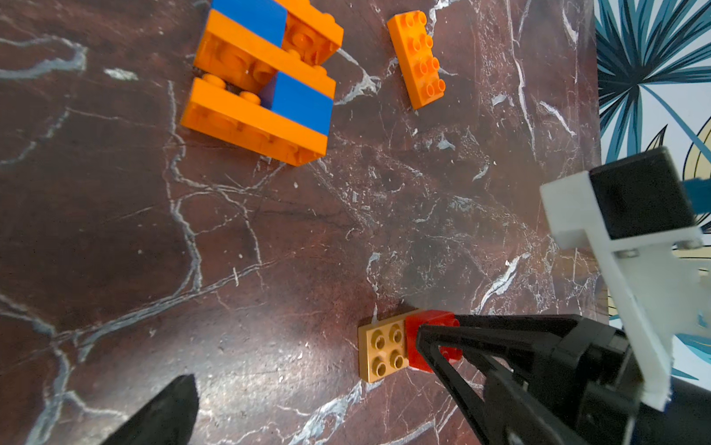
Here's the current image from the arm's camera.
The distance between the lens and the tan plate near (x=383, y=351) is 201 mm.
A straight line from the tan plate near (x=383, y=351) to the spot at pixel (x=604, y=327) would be 121 mm long.
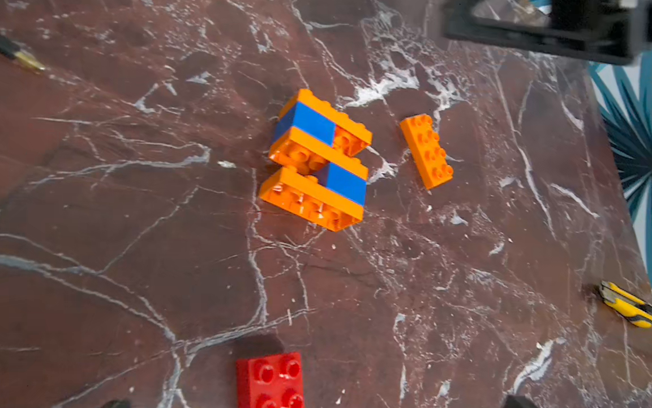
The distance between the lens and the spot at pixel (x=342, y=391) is 248 mm.
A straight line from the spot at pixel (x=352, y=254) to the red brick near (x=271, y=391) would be 111 mm long.
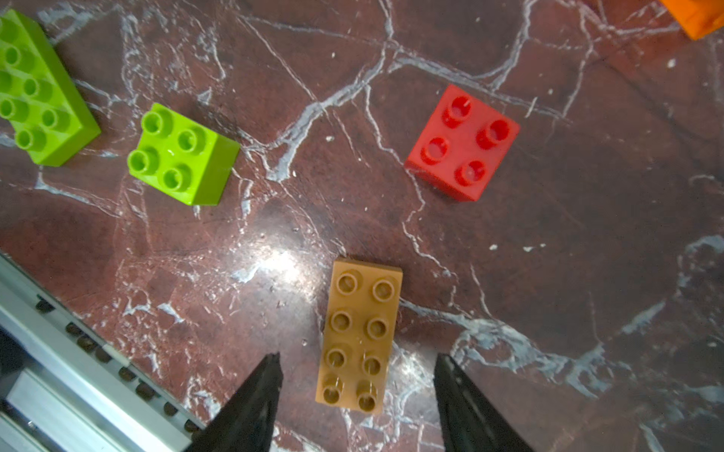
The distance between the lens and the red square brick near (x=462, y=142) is 99 mm.
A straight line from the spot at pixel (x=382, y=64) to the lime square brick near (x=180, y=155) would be 98 mm long.
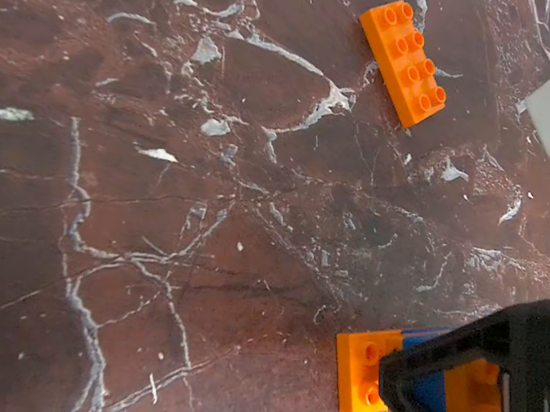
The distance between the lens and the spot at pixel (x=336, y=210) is 237 mm.
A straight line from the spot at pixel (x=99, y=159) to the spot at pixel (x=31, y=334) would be 58 mm long.
